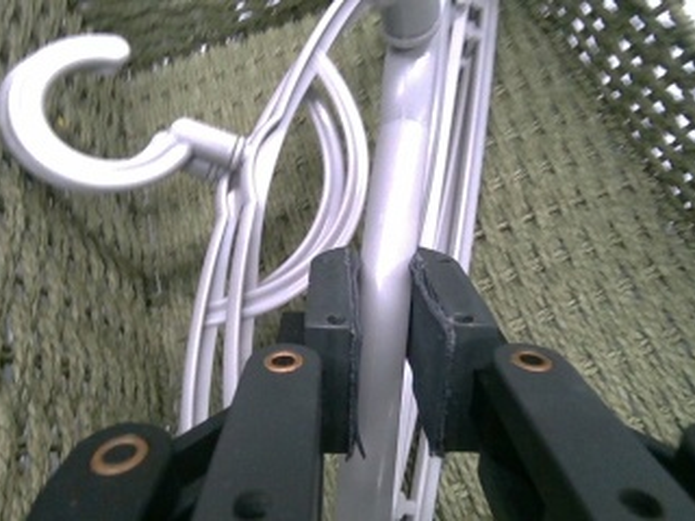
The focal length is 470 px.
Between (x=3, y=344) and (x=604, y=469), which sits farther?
(x=3, y=344)

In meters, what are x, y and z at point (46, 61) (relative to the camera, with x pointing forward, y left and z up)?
(0.164, 0.109, 0.072)

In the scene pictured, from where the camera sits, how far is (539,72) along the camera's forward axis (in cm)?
25.7

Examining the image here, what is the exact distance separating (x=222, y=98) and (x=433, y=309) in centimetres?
22.8

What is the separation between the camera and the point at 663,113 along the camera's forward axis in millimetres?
207

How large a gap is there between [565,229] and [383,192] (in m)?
0.138

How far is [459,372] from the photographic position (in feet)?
0.264

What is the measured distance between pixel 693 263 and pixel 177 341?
238mm

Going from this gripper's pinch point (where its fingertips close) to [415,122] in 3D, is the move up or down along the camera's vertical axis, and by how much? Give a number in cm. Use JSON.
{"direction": "up", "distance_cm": 4.2}

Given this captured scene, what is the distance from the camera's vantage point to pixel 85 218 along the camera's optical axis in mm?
190

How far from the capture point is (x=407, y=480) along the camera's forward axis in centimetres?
18.8

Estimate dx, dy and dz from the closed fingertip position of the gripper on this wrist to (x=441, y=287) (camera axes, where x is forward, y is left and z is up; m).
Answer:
(-0.020, -0.012, 0.001)

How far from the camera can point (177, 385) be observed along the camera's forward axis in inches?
8.35

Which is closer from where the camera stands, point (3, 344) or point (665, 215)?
point (3, 344)

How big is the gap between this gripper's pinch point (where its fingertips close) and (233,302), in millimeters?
72

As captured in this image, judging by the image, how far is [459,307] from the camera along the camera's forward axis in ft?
0.282

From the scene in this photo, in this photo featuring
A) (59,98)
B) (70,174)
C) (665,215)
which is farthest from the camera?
(665,215)

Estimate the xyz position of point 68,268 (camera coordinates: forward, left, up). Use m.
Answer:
(0.164, 0.100, -0.003)

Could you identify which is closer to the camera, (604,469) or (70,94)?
(604,469)

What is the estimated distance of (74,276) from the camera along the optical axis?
166mm

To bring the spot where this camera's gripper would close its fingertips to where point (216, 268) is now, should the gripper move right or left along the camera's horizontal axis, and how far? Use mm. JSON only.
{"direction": "left", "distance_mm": 56}

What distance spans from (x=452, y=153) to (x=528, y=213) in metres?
0.047

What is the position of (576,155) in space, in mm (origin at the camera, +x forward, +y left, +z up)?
(237, -114, 52)

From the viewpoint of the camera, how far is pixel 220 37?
0.933 ft

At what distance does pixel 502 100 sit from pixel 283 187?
126 millimetres

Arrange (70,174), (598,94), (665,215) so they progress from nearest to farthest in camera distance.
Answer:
(70,174)
(665,215)
(598,94)
